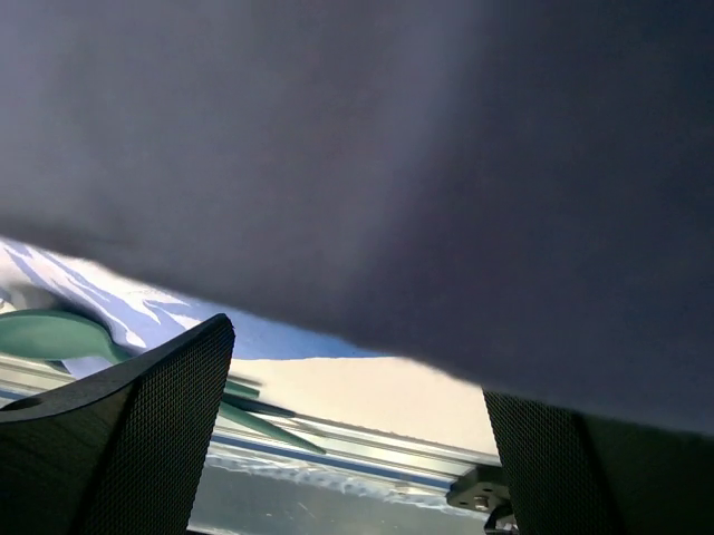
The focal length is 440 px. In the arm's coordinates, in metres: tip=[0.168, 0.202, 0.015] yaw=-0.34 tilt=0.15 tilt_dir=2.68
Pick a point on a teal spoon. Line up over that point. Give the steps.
Teal spoon: at (42, 334)
Going straight down, the gripper lands at: (353, 304)
Gap right in the image ≈ -0.132 m
Gap up in the image ≈ -0.035 m
Image right, in the arm's axes = (cos(yaw), sin(yaw)) = (cos(-0.34), sin(-0.34)) = (0.943, -0.333)
Image up, in the arm's axes = (-sin(yaw), cos(yaw)) = (0.333, 0.943)
Move = gap right × image right + gap up × image up = -0.132 × (0.943, -0.333) + (-0.035) × (0.333, 0.943) = (-0.136, 0.011) m
Goal = tip + move = (0.168, 0.202) + (-0.136, 0.011) = (0.032, 0.213) m
Length of the move = √((-0.136)² + 0.011²) = 0.136 m
Lined up before the move (within 0.02 m)? 0.136 ≥ 0.02, so no
